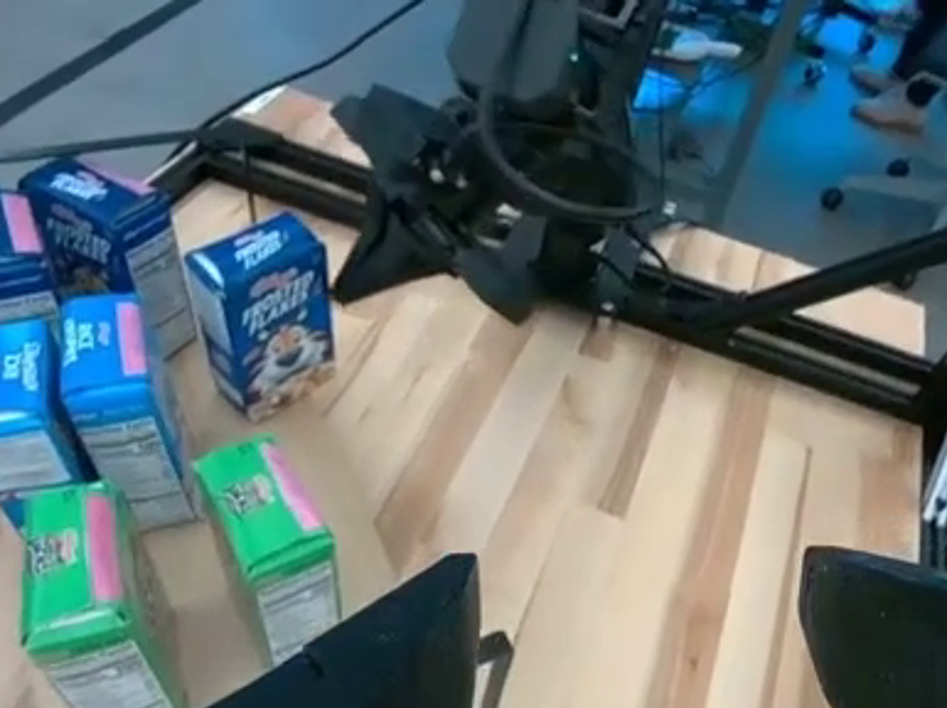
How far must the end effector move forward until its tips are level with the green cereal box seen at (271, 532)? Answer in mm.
That'd be 228 millimeters.
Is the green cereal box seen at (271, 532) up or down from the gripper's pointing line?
It's down in the gripper's frame.
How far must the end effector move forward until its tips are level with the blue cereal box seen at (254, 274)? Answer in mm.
That'd be 386 millimeters.
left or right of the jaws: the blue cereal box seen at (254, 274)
The blue cereal box seen at (254, 274)? left.
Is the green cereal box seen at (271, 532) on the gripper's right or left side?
Hmm, left.
